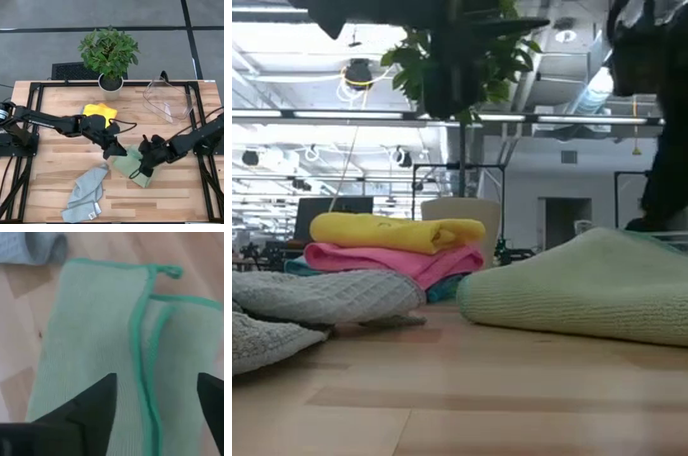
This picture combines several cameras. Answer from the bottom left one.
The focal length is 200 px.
How far would the fingers have to move in a straight line to touch the green towel at (124,344) (centimetres)? No need to be exact. Answer: Close to 7 cm.
